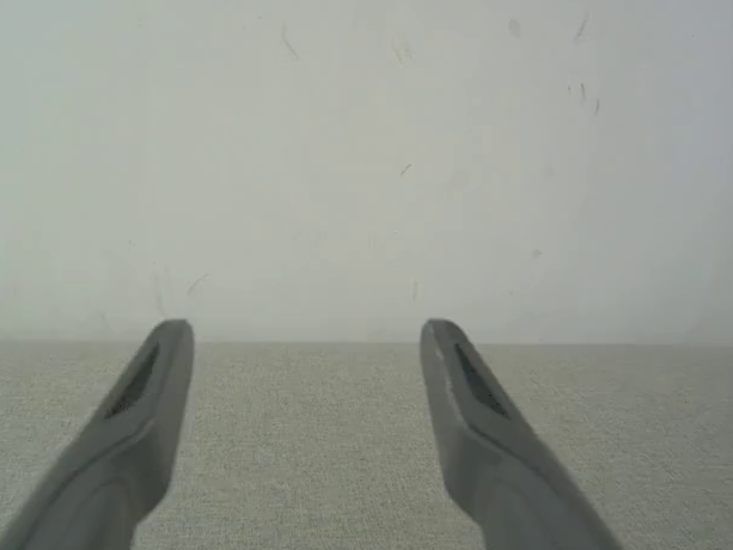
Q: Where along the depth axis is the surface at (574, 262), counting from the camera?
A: approximately 65.2 centimeters
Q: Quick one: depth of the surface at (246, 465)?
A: approximately 31.3 centimeters
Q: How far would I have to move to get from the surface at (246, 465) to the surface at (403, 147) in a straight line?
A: approximately 35.7 centimeters
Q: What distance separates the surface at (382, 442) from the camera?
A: approximately 34.3 centimeters
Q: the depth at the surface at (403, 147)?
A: approximately 57.1 centimeters
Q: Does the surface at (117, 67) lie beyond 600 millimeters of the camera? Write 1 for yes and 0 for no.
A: 0
